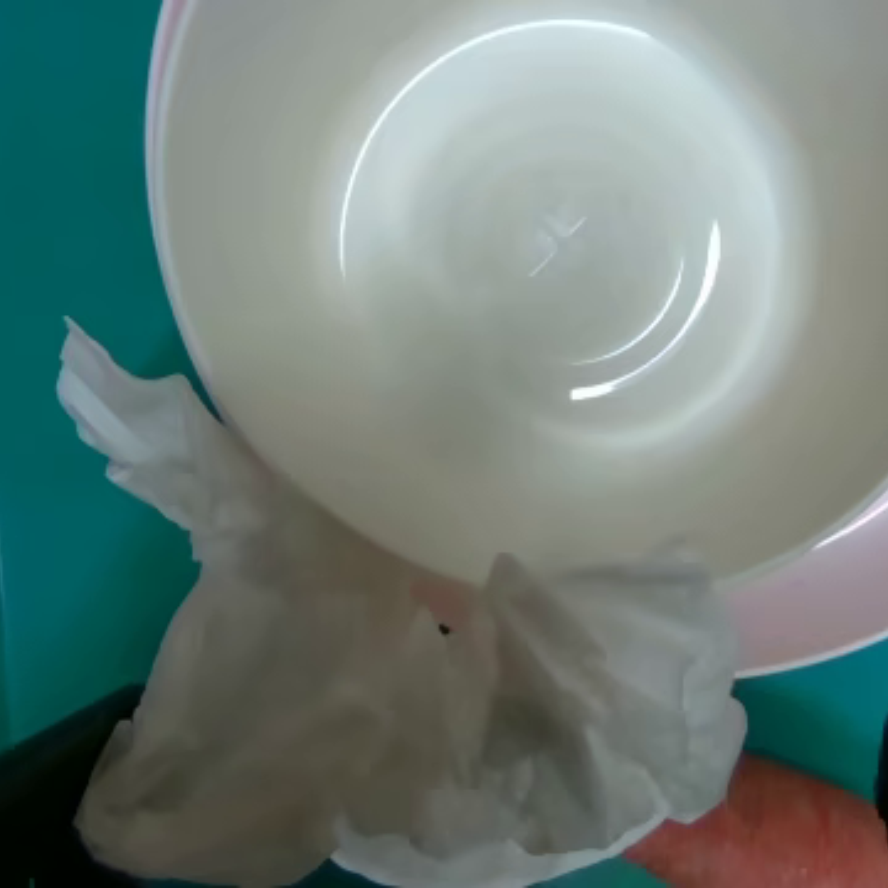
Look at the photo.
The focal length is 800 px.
Q: Which lateral direction should the end effector move to line up with the round white bowl at (585, 242)?
A: right
Q: Which vertical direction in image space decreases the gripper's distance from the round white bowl at (585, 242)?
A: up
